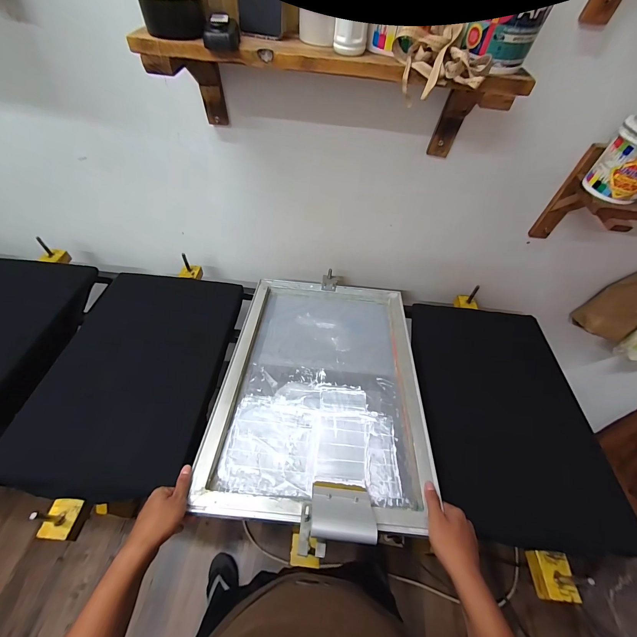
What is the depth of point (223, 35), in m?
0.457
